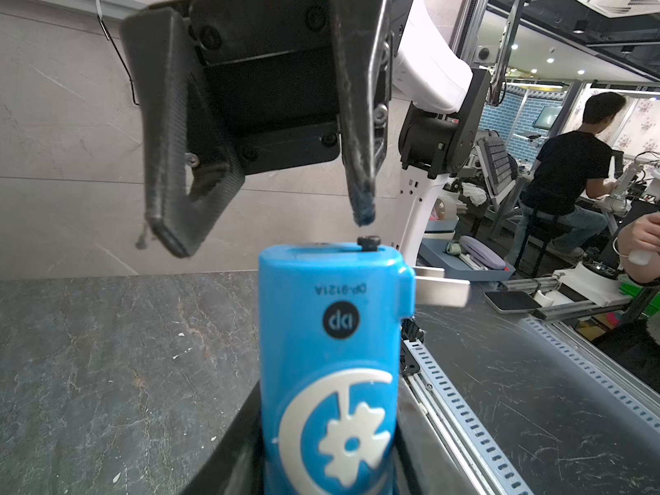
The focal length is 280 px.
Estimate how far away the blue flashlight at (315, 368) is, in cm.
6.7
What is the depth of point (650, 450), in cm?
47.0
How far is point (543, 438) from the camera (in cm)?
45.6
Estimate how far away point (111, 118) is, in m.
0.531
